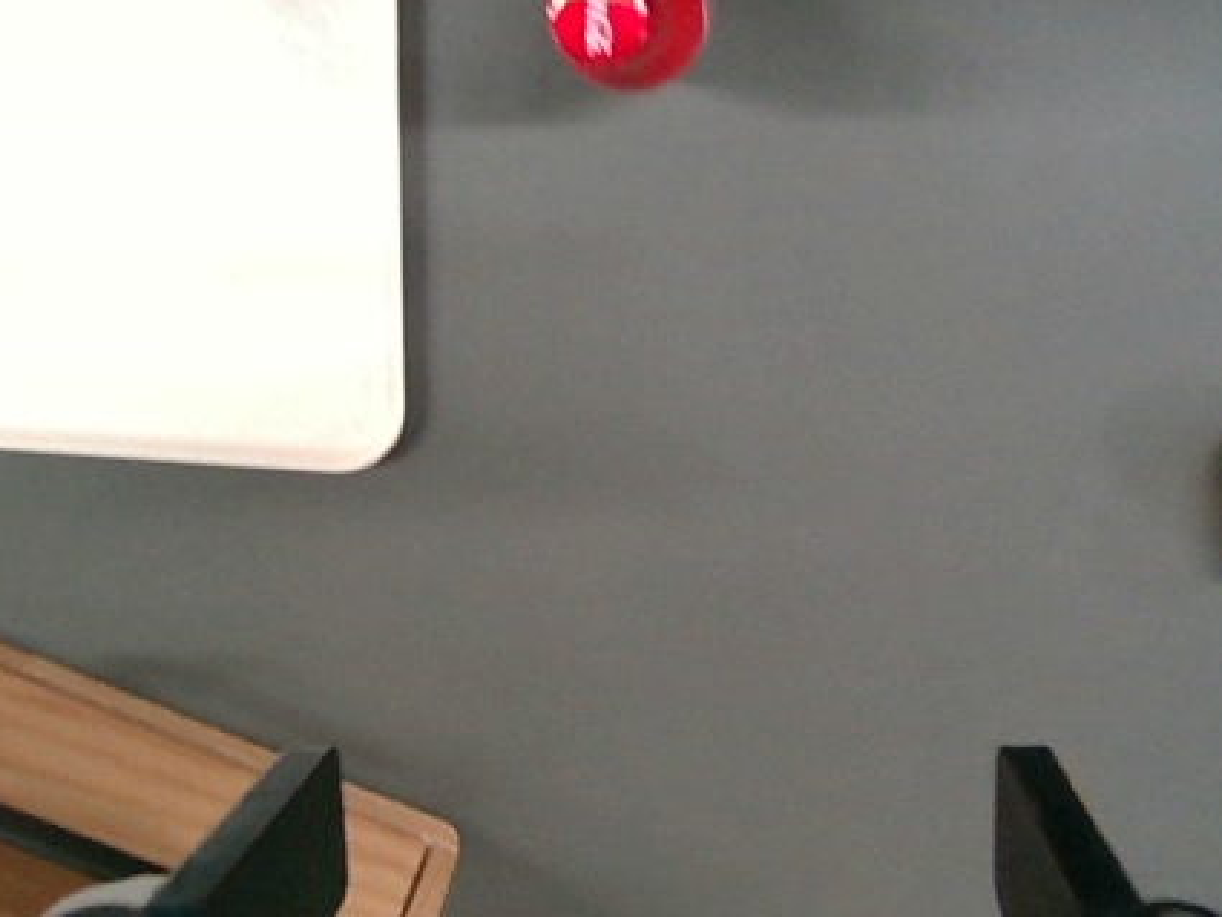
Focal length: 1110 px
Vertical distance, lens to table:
19 in
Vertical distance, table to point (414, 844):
1 in
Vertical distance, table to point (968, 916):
0 in
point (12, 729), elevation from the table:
2 in
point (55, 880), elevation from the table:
5 in
